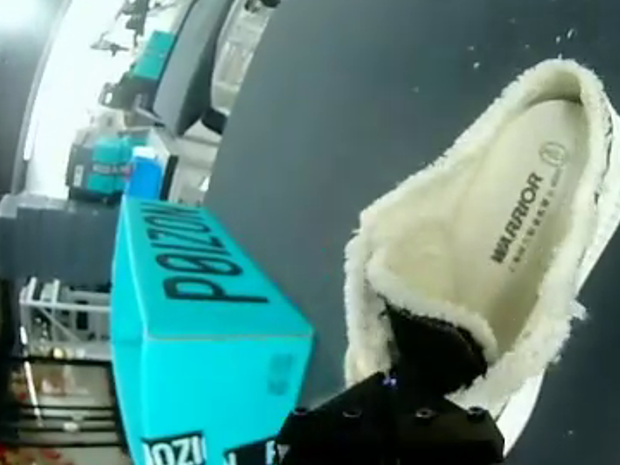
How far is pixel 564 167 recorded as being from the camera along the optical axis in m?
0.135

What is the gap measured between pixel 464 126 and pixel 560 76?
9.5 centimetres

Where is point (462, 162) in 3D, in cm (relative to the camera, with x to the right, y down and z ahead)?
(6.7, -3.2, 15.1)

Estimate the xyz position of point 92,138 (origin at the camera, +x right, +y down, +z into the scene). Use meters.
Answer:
(-1.186, -0.494, 1.647)

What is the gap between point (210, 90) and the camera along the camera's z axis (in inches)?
45.16

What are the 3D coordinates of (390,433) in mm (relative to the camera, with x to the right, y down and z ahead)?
(18, 49, 79)

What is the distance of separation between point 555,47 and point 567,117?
79 millimetres

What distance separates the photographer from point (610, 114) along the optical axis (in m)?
0.112

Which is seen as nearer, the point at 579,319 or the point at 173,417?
the point at 579,319

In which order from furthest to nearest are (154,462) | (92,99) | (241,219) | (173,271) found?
1. (92,99)
2. (241,219)
3. (173,271)
4. (154,462)

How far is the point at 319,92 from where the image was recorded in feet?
1.267

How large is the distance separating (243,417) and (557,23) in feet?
1.340

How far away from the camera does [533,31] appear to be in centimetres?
18.4

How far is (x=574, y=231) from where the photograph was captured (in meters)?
0.099

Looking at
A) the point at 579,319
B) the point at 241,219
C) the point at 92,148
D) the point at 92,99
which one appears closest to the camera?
the point at 579,319

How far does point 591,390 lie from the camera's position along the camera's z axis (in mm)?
133

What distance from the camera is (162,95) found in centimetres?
172.3

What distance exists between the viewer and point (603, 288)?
0.453ft

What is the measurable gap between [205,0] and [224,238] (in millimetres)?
1592

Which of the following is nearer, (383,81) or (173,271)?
(383,81)

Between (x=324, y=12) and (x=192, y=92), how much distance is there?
84.0cm

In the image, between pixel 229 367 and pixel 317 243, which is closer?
pixel 229 367

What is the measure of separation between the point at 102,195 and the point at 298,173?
1643 mm
